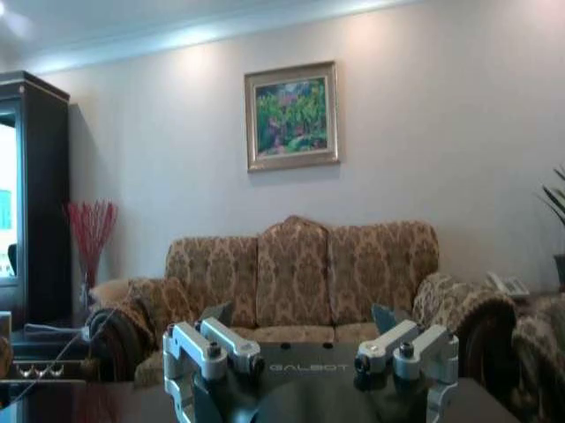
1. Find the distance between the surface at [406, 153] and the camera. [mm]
2289
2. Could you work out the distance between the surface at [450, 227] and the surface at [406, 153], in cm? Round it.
55
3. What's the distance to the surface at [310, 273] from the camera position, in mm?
2044
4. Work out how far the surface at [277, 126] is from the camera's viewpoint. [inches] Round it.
97
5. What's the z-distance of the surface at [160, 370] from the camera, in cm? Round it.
152
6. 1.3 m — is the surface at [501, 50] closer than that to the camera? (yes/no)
no
